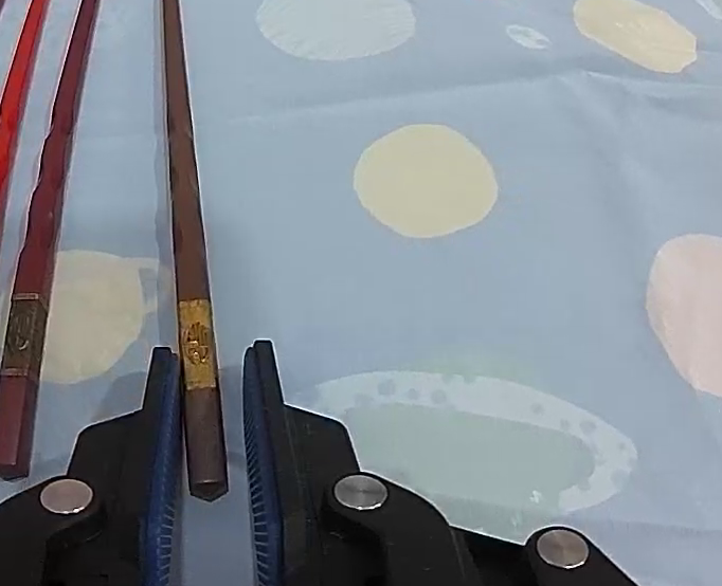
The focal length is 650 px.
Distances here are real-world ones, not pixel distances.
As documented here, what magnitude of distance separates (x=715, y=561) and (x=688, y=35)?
0.580 feet

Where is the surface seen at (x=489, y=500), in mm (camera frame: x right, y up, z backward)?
(26, -41, -123)

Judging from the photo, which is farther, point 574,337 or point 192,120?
point 192,120

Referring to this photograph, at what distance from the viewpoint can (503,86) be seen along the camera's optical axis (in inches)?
7.15

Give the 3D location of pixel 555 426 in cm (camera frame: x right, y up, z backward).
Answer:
(4.1, -2.8, -13.1)

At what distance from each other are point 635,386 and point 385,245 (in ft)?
0.22

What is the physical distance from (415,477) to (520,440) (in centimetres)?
2.3

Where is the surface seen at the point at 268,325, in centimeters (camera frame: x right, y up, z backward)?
(-1.9, -0.7, -13.8)

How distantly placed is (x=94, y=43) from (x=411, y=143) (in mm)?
103

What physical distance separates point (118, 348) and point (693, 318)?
13.4cm

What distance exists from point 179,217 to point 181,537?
7.3 centimetres

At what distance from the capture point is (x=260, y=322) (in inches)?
5.46

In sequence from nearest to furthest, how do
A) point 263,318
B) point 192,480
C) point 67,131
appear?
point 192,480 < point 263,318 < point 67,131

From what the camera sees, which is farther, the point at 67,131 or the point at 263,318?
the point at 67,131

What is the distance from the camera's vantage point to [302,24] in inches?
7.48

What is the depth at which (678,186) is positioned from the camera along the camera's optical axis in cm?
16.8

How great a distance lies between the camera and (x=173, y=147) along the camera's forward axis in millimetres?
160

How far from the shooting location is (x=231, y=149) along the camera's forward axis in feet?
0.53

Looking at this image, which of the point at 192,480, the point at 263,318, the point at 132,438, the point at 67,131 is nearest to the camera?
the point at 132,438

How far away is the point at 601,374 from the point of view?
138 mm

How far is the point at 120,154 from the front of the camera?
15.9 cm

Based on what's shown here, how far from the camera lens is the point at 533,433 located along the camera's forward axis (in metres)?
0.13

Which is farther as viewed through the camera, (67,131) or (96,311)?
(67,131)
